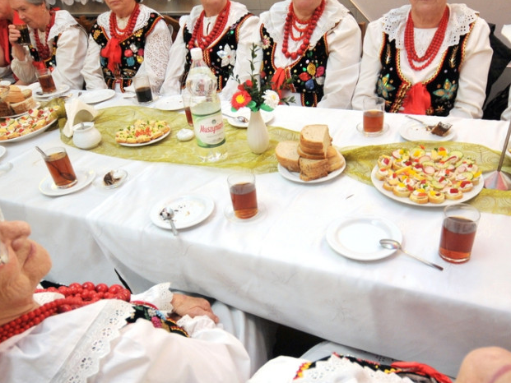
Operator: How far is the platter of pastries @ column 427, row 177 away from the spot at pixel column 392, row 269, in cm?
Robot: Roughly 35.0 cm
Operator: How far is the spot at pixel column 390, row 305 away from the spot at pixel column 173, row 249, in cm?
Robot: Roughly 54.6 cm
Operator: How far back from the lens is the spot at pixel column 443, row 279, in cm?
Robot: Roughly 98.2 cm
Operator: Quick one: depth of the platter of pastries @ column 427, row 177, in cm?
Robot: Roughly 123.5 cm
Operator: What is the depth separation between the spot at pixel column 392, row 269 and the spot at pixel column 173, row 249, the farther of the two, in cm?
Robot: Roughly 20.7 cm
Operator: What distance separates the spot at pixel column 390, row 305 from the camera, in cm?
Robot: Roughly 100.8 cm
